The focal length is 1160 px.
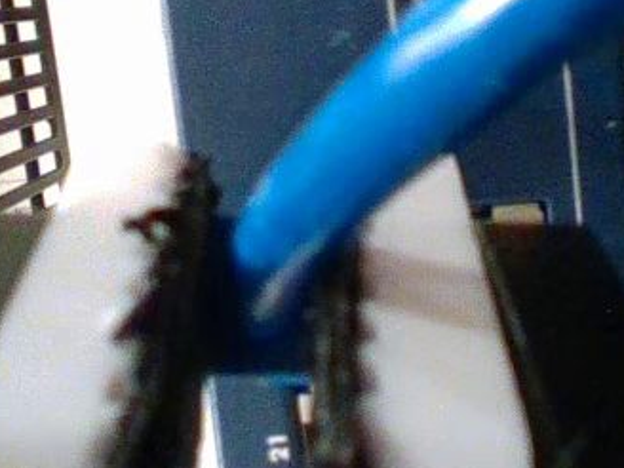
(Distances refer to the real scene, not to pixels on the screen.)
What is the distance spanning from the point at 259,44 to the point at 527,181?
0.100 feet

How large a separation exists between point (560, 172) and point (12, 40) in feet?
1.402

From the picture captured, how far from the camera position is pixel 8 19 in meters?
0.496

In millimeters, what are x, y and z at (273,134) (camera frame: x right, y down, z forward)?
(-4, -10, 119)

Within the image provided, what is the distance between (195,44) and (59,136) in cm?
44.2

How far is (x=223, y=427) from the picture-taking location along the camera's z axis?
0.130m

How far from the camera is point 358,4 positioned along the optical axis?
0.376ft

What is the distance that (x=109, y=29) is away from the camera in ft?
2.344

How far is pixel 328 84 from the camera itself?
4.60 inches

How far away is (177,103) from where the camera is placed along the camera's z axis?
0.119m

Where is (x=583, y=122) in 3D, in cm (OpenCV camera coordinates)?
(2.7, -1.1, 11.5)

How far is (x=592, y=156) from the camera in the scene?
0.115 m

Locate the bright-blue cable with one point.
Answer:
(512, 6)

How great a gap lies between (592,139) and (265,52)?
0.111 ft

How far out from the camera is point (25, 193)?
0.497m
